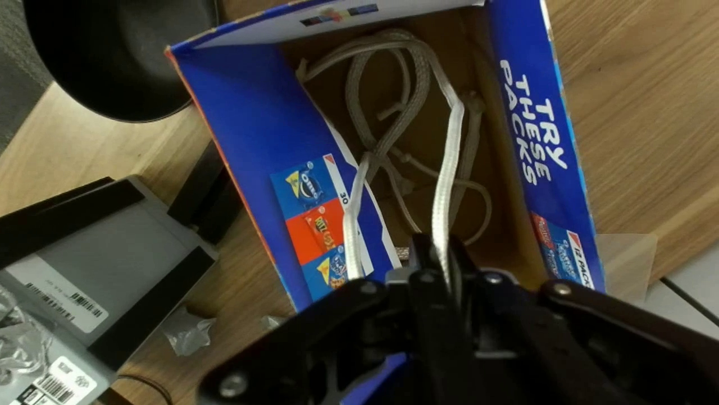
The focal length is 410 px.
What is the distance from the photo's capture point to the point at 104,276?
0.343 meters

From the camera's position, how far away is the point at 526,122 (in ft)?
0.787

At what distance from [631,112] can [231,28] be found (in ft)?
1.271

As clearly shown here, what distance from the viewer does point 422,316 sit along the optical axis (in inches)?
3.96

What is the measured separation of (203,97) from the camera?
7.93 inches

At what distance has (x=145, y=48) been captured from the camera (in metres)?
0.410

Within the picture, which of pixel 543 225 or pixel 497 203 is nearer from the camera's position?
pixel 543 225

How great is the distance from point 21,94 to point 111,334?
1.227m

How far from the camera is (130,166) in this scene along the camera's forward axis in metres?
0.460

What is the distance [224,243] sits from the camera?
0.482 meters

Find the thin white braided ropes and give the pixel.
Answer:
(447, 163)

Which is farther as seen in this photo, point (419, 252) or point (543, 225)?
point (543, 225)

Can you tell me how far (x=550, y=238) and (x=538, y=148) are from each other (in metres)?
0.069

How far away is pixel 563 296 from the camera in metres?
0.117

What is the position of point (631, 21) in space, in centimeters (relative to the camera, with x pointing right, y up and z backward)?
(24.6, 16.7, -37.6)

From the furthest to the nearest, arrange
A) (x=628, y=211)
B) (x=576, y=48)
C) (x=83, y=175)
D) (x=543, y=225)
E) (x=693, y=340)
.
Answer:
(x=83, y=175), (x=628, y=211), (x=576, y=48), (x=543, y=225), (x=693, y=340)

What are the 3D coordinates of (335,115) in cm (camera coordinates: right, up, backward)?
(-2.7, 9.1, -42.1)

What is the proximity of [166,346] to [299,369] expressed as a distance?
528 mm
